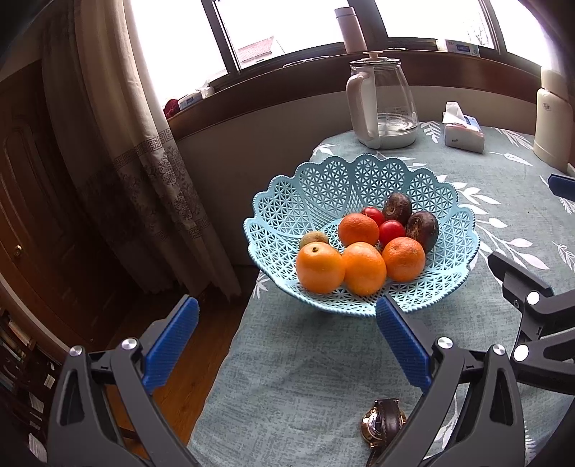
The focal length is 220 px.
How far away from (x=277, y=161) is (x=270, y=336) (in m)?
0.67

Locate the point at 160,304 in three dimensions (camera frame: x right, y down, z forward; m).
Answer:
(-0.849, 0.469, 1.273)

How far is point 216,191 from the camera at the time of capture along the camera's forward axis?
35.74 inches

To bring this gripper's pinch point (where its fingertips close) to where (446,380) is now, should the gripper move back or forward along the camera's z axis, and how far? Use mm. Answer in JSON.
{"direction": "back", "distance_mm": 87}

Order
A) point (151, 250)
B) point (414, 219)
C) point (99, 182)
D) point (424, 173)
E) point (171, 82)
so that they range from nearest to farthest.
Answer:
1. point (414, 219)
2. point (424, 173)
3. point (171, 82)
4. point (99, 182)
5. point (151, 250)

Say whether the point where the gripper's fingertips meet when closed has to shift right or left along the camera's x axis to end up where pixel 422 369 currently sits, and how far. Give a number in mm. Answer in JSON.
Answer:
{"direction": "right", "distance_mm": 50}

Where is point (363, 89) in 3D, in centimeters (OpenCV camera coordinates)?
(13.4, -25.3, 30.4)

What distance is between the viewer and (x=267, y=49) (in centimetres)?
60.8

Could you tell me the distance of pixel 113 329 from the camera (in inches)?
45.07

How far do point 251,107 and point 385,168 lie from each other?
0.57m

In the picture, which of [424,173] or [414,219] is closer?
[414,219]

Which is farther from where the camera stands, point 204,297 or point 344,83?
point 204,297

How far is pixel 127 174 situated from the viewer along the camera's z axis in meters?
0.74

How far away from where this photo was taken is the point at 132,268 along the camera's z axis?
1197 mm

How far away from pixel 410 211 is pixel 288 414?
8.42 inches

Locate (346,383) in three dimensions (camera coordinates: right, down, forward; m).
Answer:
(0.043, 0.104, 0.126)

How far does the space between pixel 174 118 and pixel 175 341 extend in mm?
920

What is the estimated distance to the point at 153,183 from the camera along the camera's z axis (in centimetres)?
78.7

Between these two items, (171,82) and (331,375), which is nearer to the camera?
(331,375)

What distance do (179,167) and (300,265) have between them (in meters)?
0.79

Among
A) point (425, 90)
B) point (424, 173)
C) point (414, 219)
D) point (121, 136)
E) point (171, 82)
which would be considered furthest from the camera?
point (171, 82)

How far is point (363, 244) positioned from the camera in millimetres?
172

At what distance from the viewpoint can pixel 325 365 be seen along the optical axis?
0.14 meters

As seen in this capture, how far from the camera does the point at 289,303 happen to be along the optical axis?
0.627ft

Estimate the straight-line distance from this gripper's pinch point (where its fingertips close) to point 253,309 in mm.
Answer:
84

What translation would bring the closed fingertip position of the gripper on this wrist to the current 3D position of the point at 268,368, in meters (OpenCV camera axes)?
(-0.013, 0.068, 0.018)

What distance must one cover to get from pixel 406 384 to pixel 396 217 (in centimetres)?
15.8
